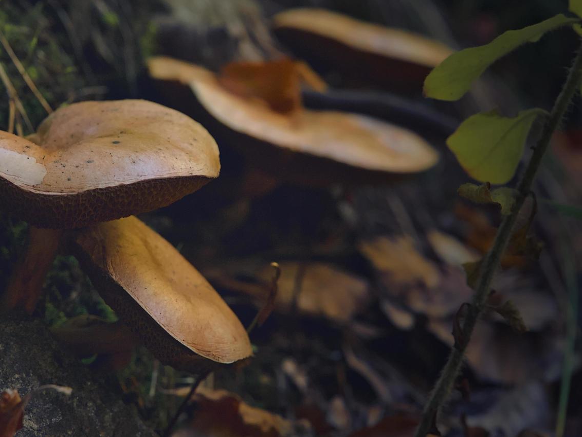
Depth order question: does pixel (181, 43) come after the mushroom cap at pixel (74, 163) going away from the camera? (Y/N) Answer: Y
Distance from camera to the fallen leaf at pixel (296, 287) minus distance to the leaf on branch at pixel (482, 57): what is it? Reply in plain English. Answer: Along the depth axis, the fallen leaf at pixel (296, 287) lies beyond the leaf on branch at pixel (482, 57) by 12.3 centimeters.
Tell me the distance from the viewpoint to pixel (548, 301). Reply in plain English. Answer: Looking through the camera, pixel (548, 301) is about 41.0 centimeters away.
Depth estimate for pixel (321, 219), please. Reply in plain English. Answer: In camera coordinates, pixel (321, 219) has a depth of 39.1 centimeters.
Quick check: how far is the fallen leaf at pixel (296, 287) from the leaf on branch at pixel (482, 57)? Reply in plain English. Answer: The segment joining the fallen leaf at pixel (296, 287) and the leaf on branch at pixel (482, 57) has a length of 15.1 centimeters.
